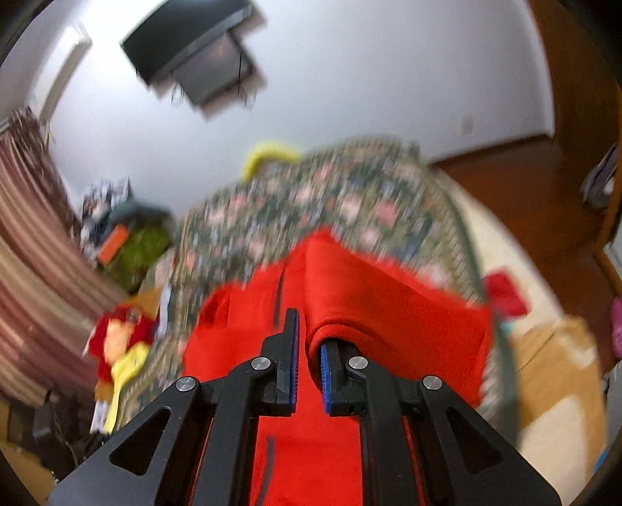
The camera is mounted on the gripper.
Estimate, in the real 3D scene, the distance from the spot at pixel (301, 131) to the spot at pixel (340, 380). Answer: 137.1 centimeters
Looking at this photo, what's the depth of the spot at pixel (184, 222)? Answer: 68.0 centimeters
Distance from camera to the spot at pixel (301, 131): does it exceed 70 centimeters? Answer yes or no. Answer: yes
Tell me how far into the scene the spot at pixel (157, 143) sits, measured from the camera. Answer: 122.1 centimeters
